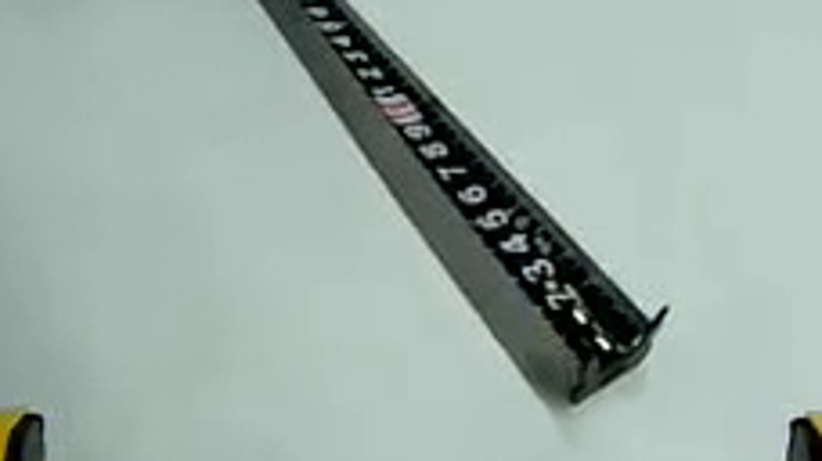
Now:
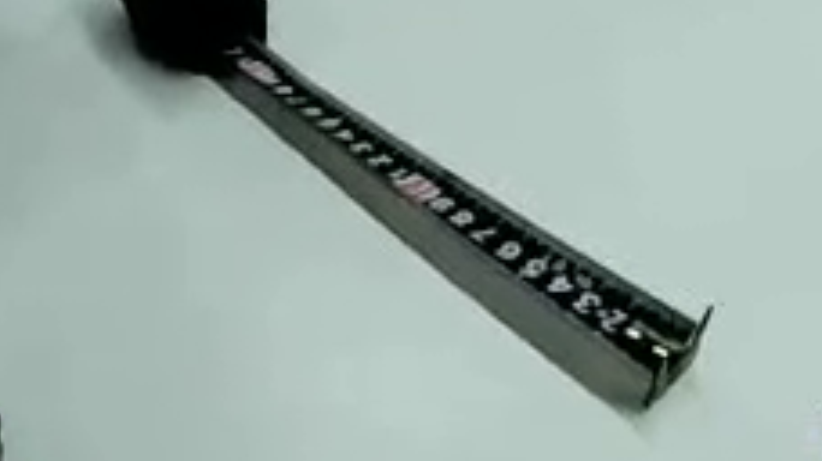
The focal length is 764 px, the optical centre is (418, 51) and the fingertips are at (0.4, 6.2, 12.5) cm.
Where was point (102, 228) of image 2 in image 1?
[87, 98]
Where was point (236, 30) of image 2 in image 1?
out of view
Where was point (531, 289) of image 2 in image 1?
[483, 244]
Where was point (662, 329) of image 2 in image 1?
[609, 319]
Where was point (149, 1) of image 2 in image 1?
out of view
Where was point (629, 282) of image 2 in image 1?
[588, 257]
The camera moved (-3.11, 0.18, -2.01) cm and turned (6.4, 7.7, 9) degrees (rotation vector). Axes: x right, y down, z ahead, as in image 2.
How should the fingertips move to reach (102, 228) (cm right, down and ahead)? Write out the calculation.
Match in image 1: (87, 98)
Lens distortion: large, but it mostly cancels out here
Without the rotation = (87, 98) rotated by (-6.4, -7.7, -9) degrees = (-31, 256)
Shift in x = -31 - 102 = -133 px
Pixels from centre = -31 - 418 = -449 px
Depth = (focal length * move right - pixels from centre * move ahead) / shift = (764 * (-3.11) - (-449) * (-2.01)) / (-133) = (-2376.04 - 902.49) / (-133) = -3278.53 / (-133) = 24.7 cm
Right of the camera ~ -11.1 cm
Down from the camera ~ 6.2 cm
From the fingertips = (right, down, depth) - fingertips = (-11.1, 6.2, 24.7) - (0.4, 6.2, 12.5) = (-11.5, 0.0, 12.2) cm
Is that point where the fingertips would close? no
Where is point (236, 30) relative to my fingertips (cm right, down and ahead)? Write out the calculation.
Match in image 1: out of view, so can't triangulate
Depth ~ 31.7 cm
Right of the camera ~ -7.7 cm
Down from the camera ~ -0.9 cm
From the fingertips = (right, down, depth) - fingertips = (-7.7, -0.9, 31.7) - (0.4, 6.2, 12.5) = (-8.1, -7.1, 19.2) cm
Is that point where the fingertips would close? no
